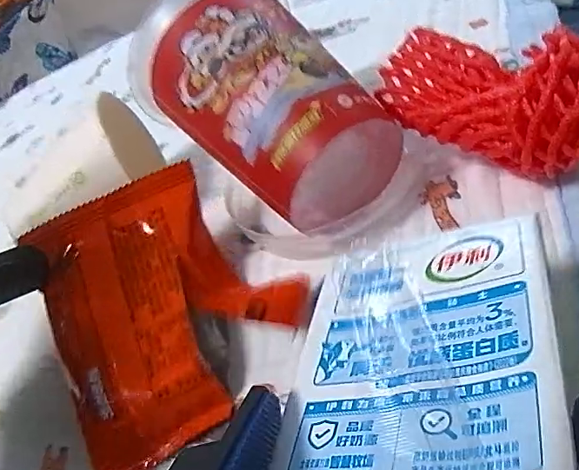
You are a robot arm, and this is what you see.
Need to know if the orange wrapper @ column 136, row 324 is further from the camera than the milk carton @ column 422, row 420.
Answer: Yes.
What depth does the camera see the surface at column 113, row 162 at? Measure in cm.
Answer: Approximately 25.1 centimeters.
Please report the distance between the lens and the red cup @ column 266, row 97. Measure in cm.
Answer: Approximately 19.4 centimeters.
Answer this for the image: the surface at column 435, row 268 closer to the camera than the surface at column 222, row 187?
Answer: Yes.
